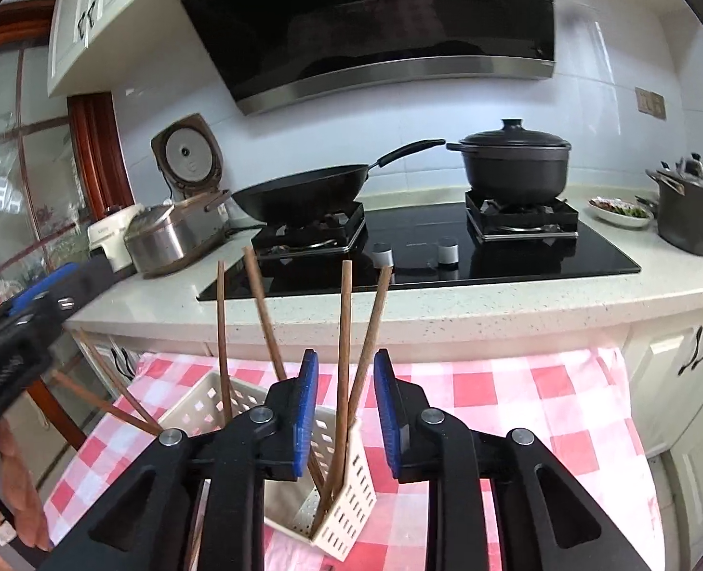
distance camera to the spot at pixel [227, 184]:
94.7 centimetres
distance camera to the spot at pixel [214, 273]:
62.8 centimetres
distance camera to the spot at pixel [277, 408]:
8.5 centimetres
